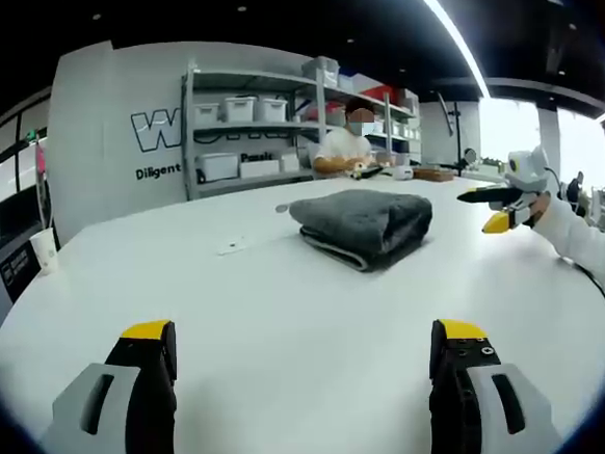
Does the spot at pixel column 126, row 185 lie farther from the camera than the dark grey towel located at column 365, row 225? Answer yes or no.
yes
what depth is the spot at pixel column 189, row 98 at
The camera is 149.1 centimetres from the spot at pixel column 189, row 98.
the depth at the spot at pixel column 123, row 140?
I'd estimate 163.1 centimetres.
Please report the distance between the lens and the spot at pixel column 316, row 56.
It's 280.5 centimetres away.
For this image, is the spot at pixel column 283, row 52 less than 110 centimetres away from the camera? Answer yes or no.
no
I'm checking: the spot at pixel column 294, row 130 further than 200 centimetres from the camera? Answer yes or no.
yes
